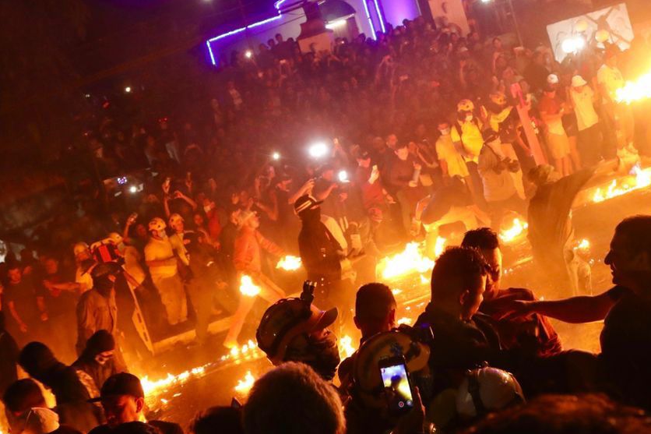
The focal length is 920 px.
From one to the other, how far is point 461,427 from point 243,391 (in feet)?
26.0

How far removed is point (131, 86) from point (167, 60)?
1492 mm

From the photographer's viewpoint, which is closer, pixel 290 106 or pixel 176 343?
pixel 176 343

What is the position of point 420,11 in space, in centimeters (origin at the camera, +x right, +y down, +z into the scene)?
(367, -792, 3504)

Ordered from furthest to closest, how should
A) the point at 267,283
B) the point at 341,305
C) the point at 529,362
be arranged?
the point at 267,283, the point at 341,305, the point at 529,362

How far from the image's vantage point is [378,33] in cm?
3403

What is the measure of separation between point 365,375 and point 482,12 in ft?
71.5

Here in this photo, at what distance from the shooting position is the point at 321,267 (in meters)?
10.4

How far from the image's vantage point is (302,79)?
2014cm

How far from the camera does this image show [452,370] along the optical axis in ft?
12.5

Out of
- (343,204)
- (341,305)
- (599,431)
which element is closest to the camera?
(599,431)

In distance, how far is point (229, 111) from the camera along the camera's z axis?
65.8 ft

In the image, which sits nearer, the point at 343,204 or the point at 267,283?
the point at 267,283

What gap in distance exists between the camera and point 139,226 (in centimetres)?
1440

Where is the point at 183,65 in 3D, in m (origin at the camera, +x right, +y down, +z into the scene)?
(-4.46, -4.78, 29.22)

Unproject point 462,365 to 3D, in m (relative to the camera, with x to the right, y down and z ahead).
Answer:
(0.57, 0.60, 3.82)

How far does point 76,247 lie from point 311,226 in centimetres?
482

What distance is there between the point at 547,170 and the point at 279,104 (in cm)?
1140

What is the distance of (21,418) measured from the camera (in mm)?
5875

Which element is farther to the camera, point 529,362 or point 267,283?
point 267,283

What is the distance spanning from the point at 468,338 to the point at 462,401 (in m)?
0.46

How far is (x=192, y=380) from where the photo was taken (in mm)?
12324

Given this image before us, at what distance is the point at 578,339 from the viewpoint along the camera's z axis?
8396 millimetres
